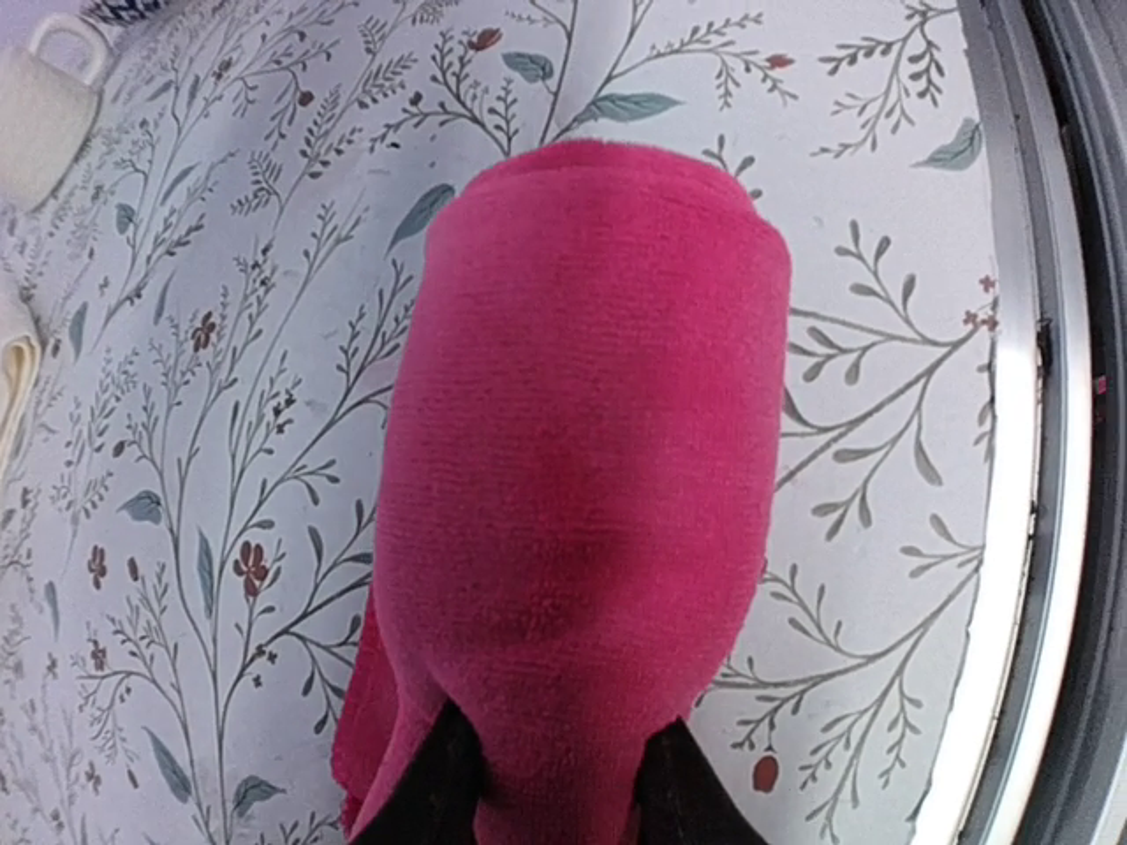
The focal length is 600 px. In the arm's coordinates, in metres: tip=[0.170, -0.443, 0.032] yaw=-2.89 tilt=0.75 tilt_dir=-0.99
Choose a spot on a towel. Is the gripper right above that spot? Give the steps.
Towel: pixel (581, 453)
Where the gripper would land: (559, 717)
Offset right in the picture ≈ 0.013 m
Offset up in the picture ≈ 0.040 m
Picture right, in the arm's axes = (cos(yaw), sin(yaw)) = (cos(-2.89), sin(-2.89)) = (-0.969, -0.249)
Picture up, in the arm's axes = (-sin(yaw), cos(yaw)) = (0.249, -0.969)
Move = offset right × picture right + offset up × picture up = 0.013 × (-0.969, -0.249) + 0.040 × (0.249, -0.969) = (-0.003, -0.042) m
Target = tip + move = (0.170, -0.443) + (-0.003, -0.042) = (0.167, -0.485) m
Length of the move = √((-0.003)² + (-0.042)²) = 0.042 m
Lined up (within 0.02 m)? 0.042 ≥ 0.02, so no
